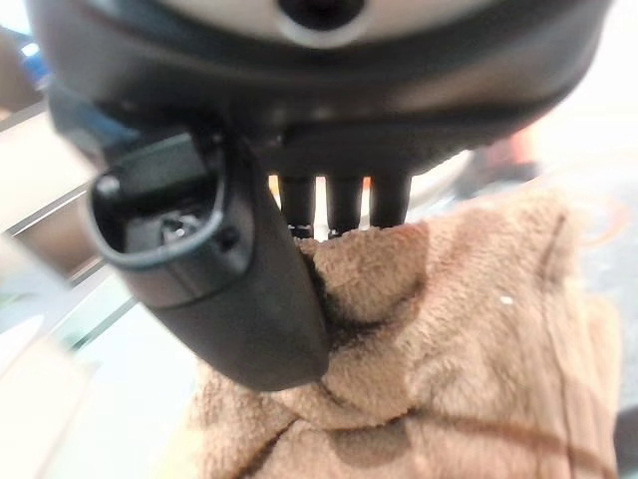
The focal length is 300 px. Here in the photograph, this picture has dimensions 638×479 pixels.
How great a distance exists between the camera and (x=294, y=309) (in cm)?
6.7

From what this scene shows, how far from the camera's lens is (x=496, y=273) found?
0.265 ft

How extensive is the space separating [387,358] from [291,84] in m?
0.07

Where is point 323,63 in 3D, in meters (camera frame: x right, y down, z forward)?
(0.001, -0.029, 0.048)

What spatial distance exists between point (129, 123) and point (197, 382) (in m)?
0.07

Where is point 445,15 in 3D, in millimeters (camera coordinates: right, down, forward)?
(17, -31, 40)

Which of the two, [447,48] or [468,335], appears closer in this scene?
[447,48]

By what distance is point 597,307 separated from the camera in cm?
9.2

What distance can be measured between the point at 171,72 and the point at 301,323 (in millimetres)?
54

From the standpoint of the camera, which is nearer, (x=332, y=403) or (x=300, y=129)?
(x=300, y=129)

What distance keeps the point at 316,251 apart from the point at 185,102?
0.152 ft

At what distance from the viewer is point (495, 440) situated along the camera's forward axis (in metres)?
0.08

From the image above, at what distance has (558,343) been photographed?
0.08 metres

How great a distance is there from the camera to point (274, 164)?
0.229ft

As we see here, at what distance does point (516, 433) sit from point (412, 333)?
3.9cm

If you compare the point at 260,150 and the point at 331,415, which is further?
the point at 331,415

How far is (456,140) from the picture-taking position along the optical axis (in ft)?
0.20

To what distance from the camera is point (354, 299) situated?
3.15 inches

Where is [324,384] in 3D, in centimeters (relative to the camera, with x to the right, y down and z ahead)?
(0.2, 3.8, 8.5)

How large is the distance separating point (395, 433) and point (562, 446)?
0.04m

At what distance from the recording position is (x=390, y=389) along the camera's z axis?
83mm
